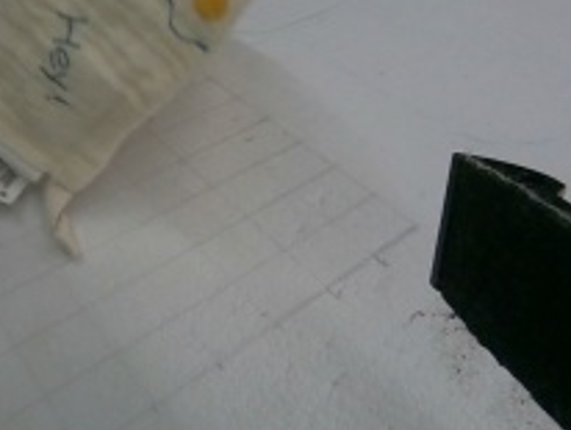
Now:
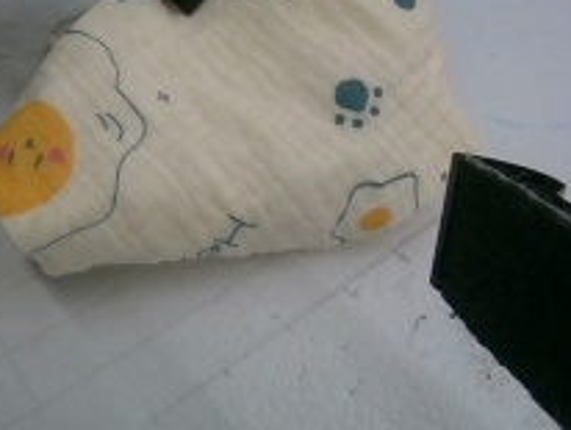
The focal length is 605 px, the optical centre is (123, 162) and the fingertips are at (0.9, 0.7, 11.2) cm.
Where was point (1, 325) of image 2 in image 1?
[8, 320]
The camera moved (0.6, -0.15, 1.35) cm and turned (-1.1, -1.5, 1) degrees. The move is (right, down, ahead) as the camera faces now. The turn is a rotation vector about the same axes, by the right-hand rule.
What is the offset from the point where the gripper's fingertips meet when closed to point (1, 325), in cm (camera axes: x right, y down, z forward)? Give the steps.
Match in image 1: (8, 320)
Lens distortion: small
Without the rotation = (8, 320) rotated by (1.1, 1.5, -1) degrees = (27, 309)
Shift in x = 27 - 1 = 26 px
Pixels from centre = 27 - 123 = -96 px
Depth = (focal length * move right - pixels from centre * move ahead) / shift = (605 * 0.6 - (-96) * 1.35) / 26 = (363 - (-129.6)) / 26 = 492.6 / 26 = 18.9 cm
Right of the camera = (x - centre x) * depth / focal length = (1 - 123) * 18.9 / 605 = -3.8 cm
Down from the camera = (y - centre y) * depth / focal length = (325 - 162) * 18.9 / 605 = 5.1 cm
Offset = (right, down, depth) - fingertips = (-3.8, 5.1, 18.9) - (0.9, 0.7, 11.2) = (-4.7, 4.4, 7.7) cm
Is that point where the fingertips would close? no
